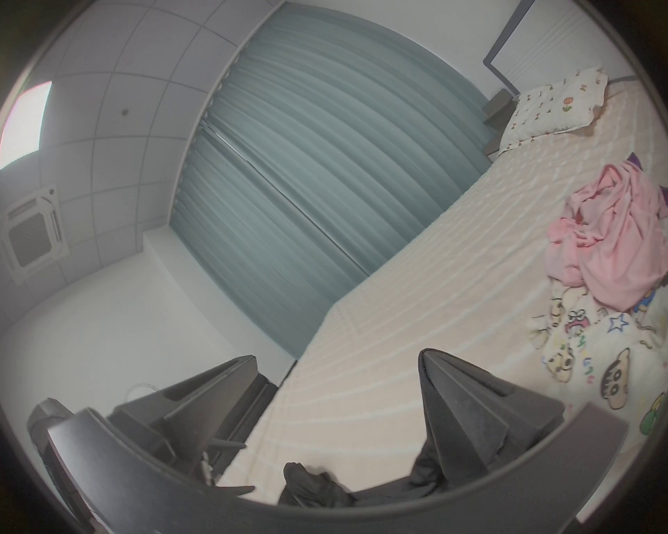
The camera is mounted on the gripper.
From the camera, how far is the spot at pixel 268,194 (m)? 1.56 m
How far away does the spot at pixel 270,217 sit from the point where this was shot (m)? 1.64 m
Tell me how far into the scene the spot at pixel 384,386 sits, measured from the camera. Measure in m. 0.34 m
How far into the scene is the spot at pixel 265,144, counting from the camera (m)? 1.37 m
